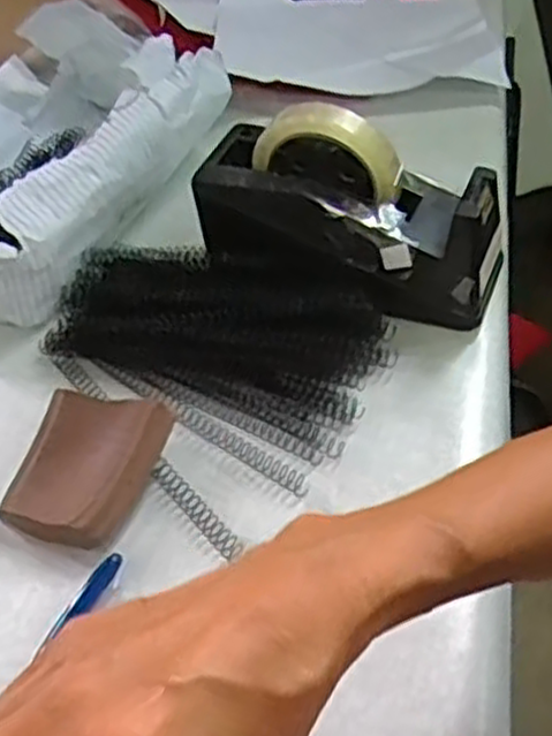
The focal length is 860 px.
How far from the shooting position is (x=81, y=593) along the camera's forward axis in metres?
0.482

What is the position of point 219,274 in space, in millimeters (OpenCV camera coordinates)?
(-39, -65, 594)

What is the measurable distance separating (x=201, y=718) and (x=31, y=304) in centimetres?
44.1

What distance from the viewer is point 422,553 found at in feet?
0.901

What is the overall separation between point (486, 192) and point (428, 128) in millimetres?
277

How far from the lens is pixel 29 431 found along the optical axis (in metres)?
0.567

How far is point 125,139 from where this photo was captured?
638 millimetres

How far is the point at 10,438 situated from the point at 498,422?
310 mm

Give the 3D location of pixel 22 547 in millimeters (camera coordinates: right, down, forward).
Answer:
(-143, 101, 509)

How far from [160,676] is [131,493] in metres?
0.276

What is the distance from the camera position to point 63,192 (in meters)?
0.613

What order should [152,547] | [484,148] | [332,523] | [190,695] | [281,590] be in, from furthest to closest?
[484,148] > [152,547] > [332,523] > [281,590] > [190,695]

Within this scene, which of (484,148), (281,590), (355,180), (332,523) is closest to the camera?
(281,590)

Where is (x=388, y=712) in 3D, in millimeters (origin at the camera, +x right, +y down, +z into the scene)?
(54, 162, 414)

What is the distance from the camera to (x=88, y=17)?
29.07 inches

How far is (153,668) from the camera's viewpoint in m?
0.234

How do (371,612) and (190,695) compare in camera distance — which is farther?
(371,612)

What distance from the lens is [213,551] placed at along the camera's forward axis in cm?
48.7

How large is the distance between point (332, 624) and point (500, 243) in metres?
0.405

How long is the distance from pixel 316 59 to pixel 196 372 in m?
0.457

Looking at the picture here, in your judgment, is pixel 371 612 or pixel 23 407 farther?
pixel 23 407

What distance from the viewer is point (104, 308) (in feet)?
1.978
